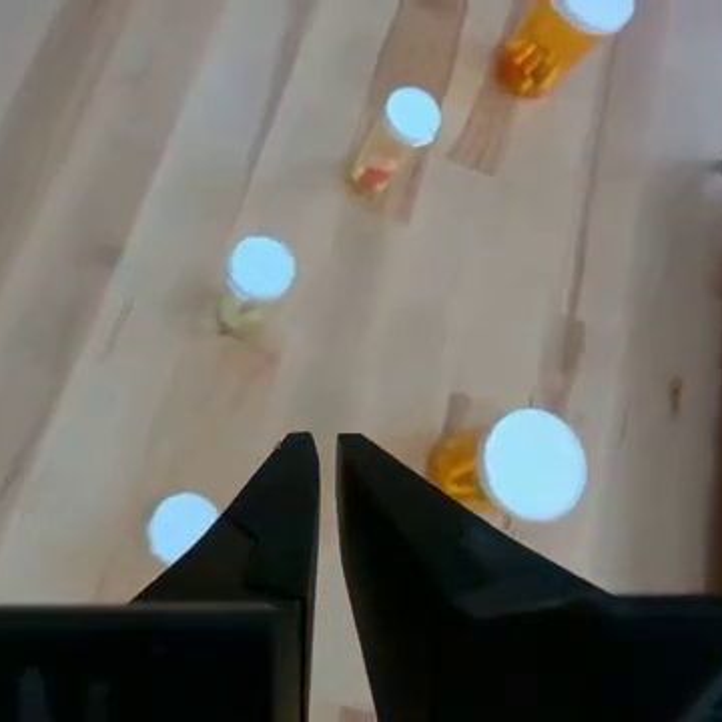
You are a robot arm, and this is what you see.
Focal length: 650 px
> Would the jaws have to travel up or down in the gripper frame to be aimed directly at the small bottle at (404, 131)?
Up.
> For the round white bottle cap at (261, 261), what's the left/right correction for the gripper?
1.7 centimeters to the left.
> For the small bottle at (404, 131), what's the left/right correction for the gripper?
4.5 centimeters to the right.
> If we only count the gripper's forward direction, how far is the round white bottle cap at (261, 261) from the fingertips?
16.2 centimeters.
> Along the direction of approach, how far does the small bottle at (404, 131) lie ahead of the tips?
21.2 centimeters.
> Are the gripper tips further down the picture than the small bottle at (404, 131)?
Yes.
